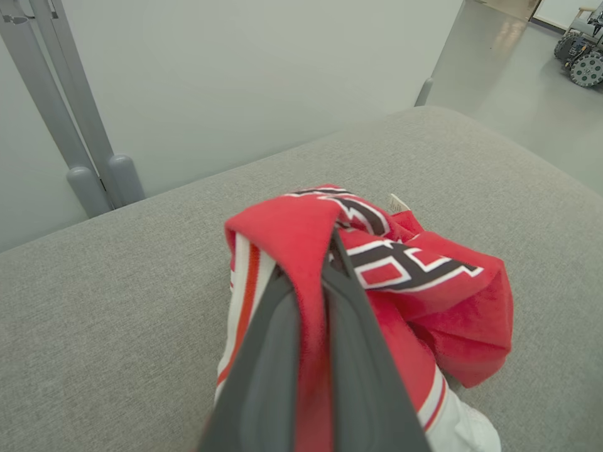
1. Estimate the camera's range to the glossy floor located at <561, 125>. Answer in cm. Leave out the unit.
173.5
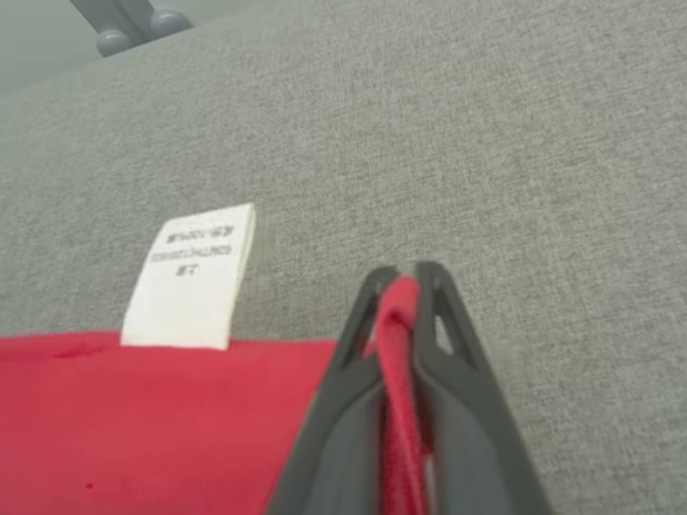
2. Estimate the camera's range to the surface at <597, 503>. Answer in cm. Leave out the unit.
12.1
